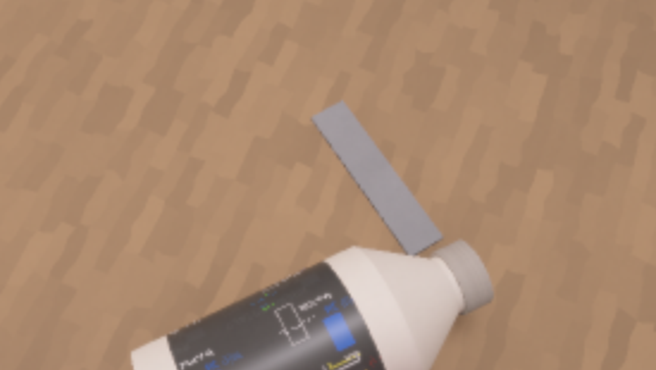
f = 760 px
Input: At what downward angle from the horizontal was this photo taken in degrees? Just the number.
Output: 65
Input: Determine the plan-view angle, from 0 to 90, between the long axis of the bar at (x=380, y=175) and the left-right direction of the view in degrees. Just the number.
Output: 58
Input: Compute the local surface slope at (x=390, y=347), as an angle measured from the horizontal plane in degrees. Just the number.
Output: 33
